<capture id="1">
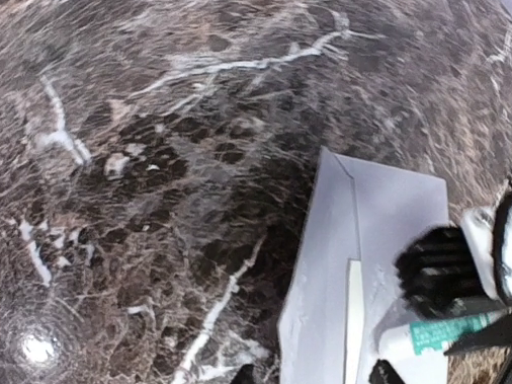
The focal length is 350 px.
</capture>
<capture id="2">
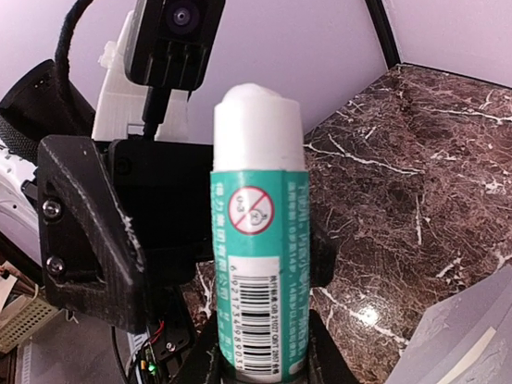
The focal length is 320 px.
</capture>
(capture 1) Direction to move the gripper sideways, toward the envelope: right.
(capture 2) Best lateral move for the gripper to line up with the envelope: right.
